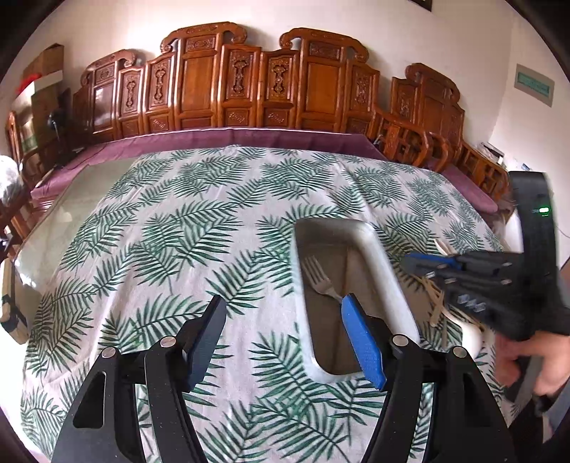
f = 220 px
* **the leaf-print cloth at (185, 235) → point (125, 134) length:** 1268 mm
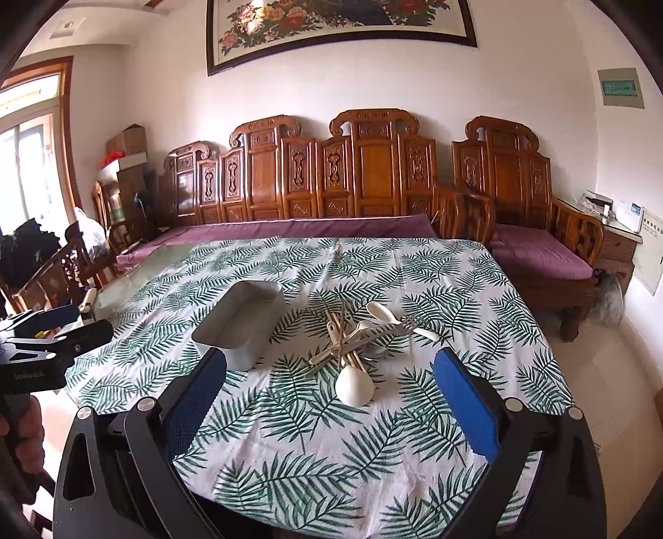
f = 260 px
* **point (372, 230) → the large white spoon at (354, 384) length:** 966 mm
